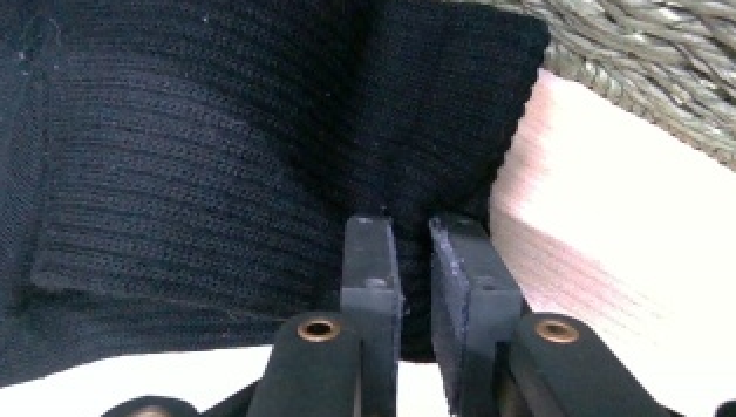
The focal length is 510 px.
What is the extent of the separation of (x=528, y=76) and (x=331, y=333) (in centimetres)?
5.6

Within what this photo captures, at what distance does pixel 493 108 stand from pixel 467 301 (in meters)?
0.038

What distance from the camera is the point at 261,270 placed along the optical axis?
87 mm

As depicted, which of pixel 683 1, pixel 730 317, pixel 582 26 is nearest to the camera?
pixel 683 1

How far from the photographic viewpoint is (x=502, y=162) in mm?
115

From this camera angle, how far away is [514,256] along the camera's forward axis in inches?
4.65

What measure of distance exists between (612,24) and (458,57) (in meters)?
0.027

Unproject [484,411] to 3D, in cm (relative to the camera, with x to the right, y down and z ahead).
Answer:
(1.7, 3.0, 7.6)

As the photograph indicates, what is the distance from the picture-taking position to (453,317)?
79 millimetres

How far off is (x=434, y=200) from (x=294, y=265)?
1.14 inches

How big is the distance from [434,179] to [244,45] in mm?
41

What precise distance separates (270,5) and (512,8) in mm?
40

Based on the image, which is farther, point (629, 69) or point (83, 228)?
point (629, 69)

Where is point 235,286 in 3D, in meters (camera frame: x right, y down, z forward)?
(-0.022, 0.013, 0.086)

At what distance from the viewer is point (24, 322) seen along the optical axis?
4.34 inches

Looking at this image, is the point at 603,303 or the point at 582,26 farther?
the point at 603,303

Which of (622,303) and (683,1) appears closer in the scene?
(683,1)

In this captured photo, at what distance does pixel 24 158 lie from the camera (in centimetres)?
10.0

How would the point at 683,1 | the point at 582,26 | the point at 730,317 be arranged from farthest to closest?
the point at 730,317
the point at 582,26
the point at 683,1

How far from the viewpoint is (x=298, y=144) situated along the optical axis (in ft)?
0.290

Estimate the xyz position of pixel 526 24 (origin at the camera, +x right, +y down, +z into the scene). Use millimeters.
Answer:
(27, -31, 88)

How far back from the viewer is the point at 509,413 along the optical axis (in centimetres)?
7.0

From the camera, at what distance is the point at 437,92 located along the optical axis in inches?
3.75
